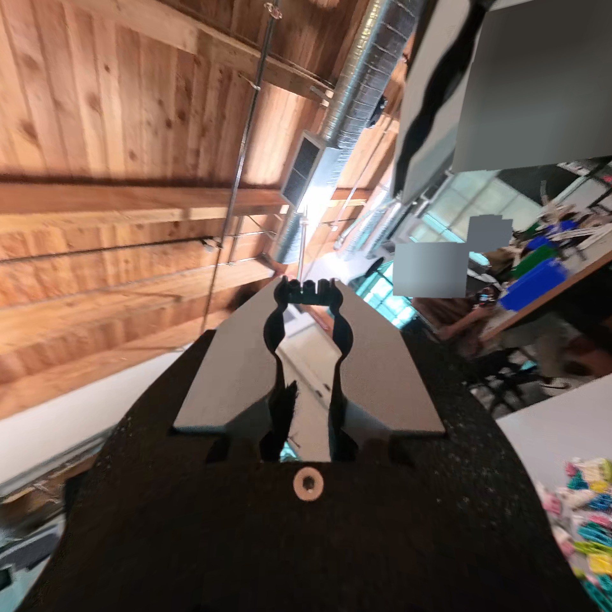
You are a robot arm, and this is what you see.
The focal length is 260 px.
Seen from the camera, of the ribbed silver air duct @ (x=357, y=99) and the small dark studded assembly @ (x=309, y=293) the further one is the ribbed silver air duct.
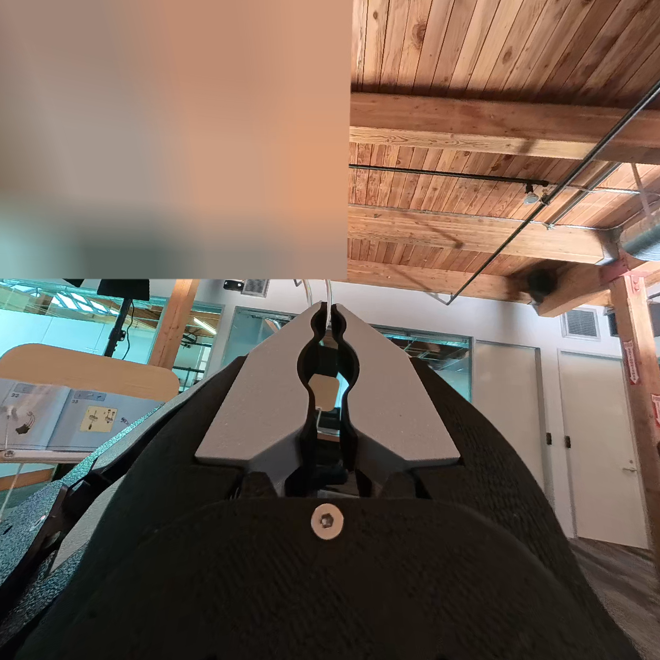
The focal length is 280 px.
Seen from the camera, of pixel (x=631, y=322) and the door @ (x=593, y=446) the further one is the door @ (x=593, y=446).
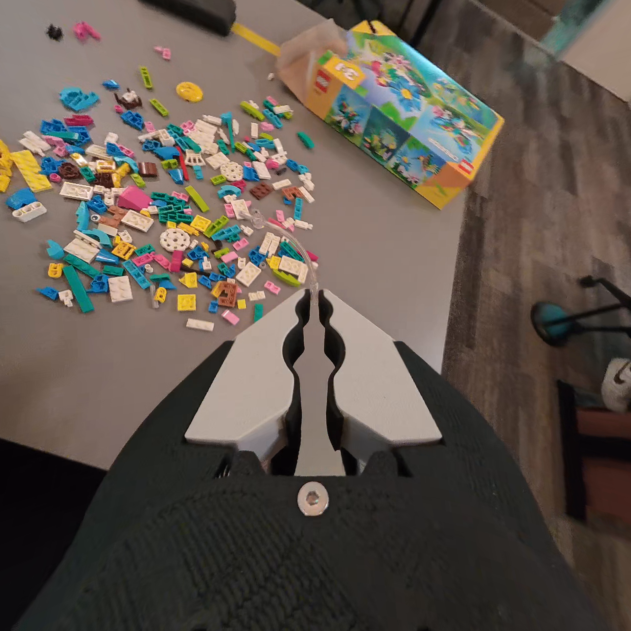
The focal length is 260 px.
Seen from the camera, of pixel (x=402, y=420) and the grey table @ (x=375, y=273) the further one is the grey table @ (x=375, y=273).
